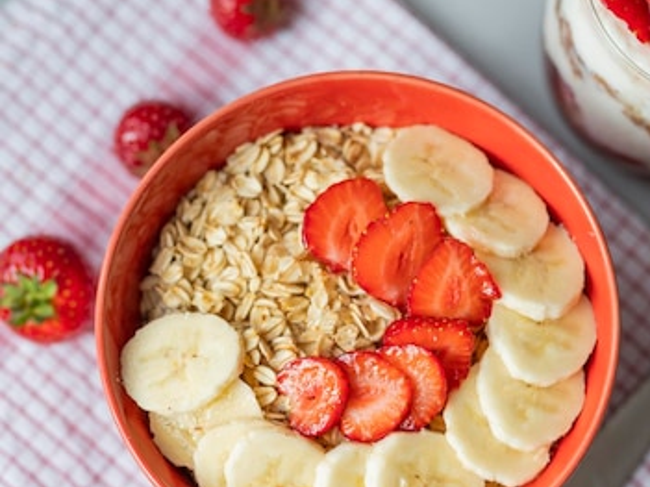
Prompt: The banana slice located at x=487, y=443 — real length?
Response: 0.032 m.

